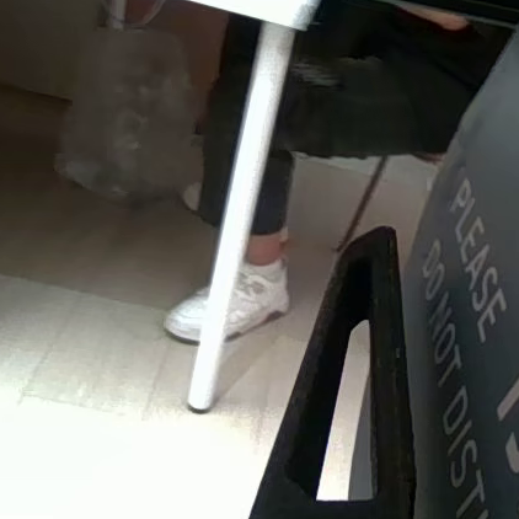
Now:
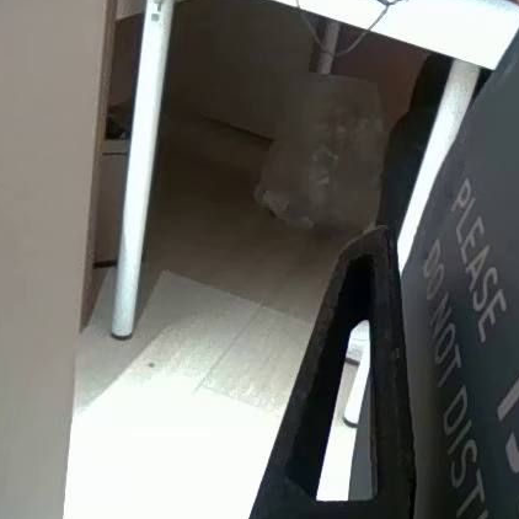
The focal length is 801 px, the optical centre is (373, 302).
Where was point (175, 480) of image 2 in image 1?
[10, 507]
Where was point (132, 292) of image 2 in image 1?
out of view
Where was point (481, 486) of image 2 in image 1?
on the gripper
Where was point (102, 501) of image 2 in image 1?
out of view
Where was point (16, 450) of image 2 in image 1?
out of view
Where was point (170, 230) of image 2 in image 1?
out of view
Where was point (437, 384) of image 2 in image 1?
on the gripper
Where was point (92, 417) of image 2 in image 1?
out of view
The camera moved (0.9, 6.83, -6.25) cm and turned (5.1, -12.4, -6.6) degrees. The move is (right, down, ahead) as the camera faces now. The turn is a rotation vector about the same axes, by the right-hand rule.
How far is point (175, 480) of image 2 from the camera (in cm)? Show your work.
In image 1: (10, 507)
Lens distortion: small
With the camera's turn undone = (10, 507) rotated by (-5.1, 12.4, 6.6) degrees = (173, 535)
Disparity in y = 535 − 480 = 55 px
Pixels from centre = 535 − 302 = 233 px
Depth = (focal length × move down − pixels from centre × move ahead) ÷ disparity = (801 × 6.83 − 233 × (-6.25)) ÷ 55 = (5470.83 − (-1456.25)) ÷ 55 = 6927.08 ÷ 55 = 125.9 cm
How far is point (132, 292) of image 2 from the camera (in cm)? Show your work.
In image 1: out of view, so can't triangulate
Depth by eye ≈ 145.2 cm
